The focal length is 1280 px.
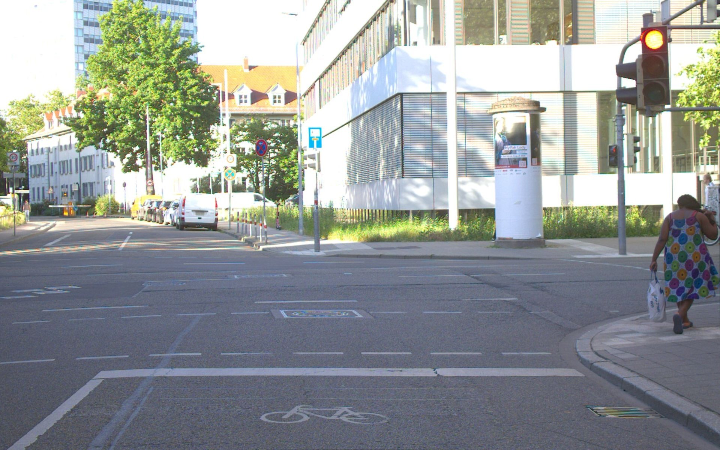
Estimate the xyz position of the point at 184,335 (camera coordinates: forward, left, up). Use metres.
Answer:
(14.47, 1.95, -1.29)

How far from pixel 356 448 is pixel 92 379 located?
394cm

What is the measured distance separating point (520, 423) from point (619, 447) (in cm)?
98

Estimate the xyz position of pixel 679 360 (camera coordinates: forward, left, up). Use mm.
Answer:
(11803, -2955, -1274)

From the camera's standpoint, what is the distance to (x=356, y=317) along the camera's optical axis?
53.3 feet

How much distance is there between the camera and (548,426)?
8884 millimetres

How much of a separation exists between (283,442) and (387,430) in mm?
882

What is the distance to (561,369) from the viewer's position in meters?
11.9

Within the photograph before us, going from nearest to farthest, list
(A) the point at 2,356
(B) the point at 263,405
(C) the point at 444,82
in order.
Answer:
(B) the point at 263,405
(A) the point at 2,356
(C) the point at 444,82

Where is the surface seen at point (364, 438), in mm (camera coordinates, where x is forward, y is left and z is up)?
(8351, -47, -1411)

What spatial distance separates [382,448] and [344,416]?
1106mm

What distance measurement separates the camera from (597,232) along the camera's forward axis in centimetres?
4043

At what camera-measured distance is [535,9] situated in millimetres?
47517

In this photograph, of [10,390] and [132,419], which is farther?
[10,390]

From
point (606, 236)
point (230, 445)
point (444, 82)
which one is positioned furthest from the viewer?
point (444, 82)

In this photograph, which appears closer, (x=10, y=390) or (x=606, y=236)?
(x=10, y=390)

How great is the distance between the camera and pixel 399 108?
50.5 m

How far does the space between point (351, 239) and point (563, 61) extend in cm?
1130

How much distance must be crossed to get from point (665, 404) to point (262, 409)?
3.05 m

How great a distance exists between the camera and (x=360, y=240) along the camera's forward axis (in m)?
41.4

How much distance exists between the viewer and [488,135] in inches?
1865

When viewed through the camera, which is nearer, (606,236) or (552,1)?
(606,236)

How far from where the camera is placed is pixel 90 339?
47.3 feet
